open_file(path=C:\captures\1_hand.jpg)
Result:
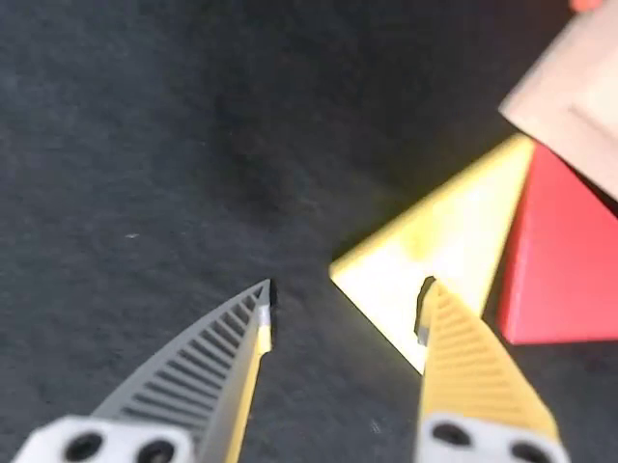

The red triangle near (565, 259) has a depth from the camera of 14 cm.
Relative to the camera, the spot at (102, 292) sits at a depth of 15 cm.
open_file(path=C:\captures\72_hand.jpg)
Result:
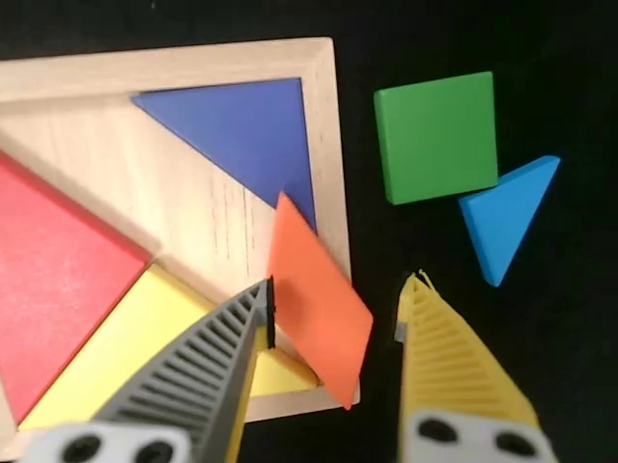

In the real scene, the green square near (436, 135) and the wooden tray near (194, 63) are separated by 8 cm, point to point.
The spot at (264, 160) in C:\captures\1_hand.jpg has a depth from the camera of 13 cm.
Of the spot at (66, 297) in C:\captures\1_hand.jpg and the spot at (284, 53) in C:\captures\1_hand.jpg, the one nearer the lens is the spot at (284, 53) in C:\captures\1_hand.jpg.
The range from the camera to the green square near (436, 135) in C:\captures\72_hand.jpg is 14 cm.
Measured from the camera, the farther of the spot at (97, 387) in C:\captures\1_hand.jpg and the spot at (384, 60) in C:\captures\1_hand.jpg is the spot at (97, 387) in C:\captures\1_hand.jpg.
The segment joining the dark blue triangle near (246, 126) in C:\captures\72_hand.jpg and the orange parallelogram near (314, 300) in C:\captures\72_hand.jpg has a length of 6 cm.
